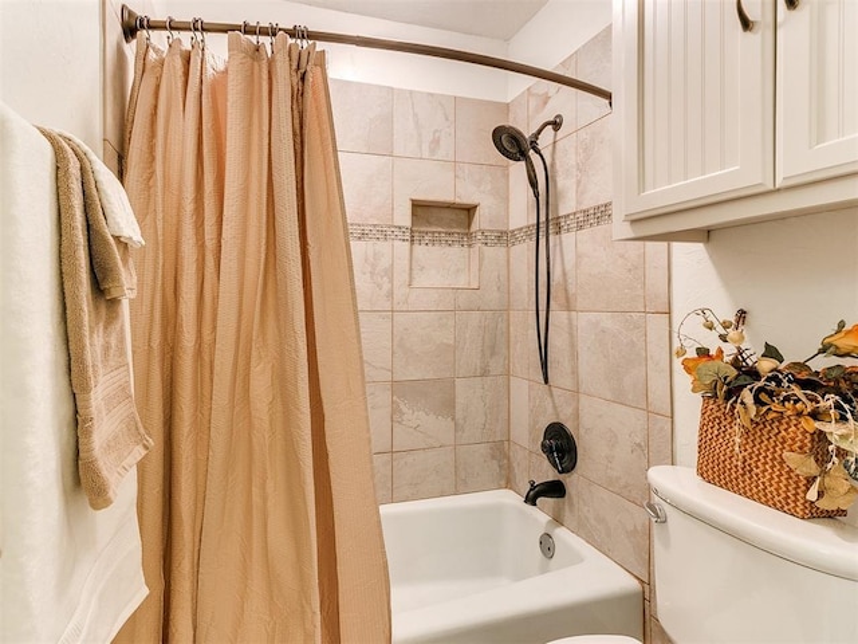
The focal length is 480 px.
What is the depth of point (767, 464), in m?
0.88
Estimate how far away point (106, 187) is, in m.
0.57
